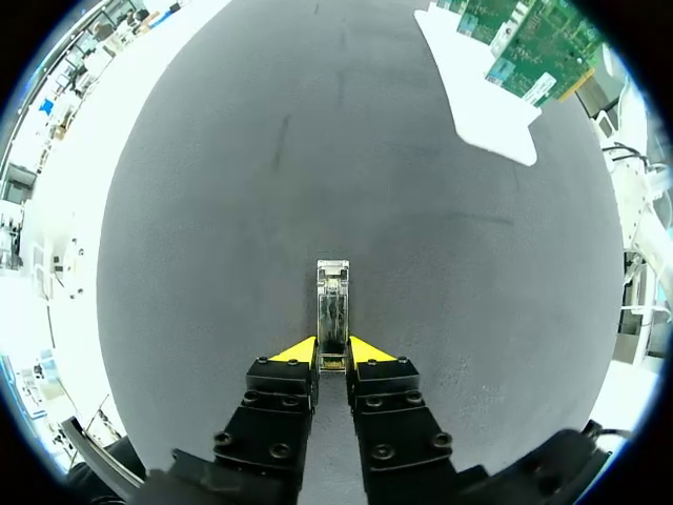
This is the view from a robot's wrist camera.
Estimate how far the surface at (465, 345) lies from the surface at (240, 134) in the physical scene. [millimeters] 190 millimeters
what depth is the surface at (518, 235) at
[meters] 0.111 meters
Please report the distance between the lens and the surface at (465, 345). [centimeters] 10.6 centimeters
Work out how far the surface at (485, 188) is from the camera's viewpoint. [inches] 4.5 inches
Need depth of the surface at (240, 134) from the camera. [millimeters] 118 millimeters
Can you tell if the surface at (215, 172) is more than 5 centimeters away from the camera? yes
